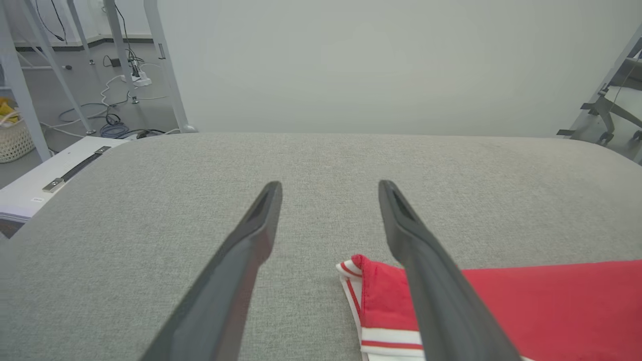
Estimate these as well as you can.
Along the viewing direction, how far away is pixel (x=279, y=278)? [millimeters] 226 mm.
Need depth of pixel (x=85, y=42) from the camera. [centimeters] The depth is 188.7 cm.
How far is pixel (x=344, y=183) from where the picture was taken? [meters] Its depth is about 0.332 m.
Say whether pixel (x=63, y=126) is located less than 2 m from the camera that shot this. yep
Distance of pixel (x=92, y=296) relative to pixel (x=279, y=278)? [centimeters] Roughly 16.5 cm.
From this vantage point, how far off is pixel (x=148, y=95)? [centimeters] 148.1 cm from the camera.
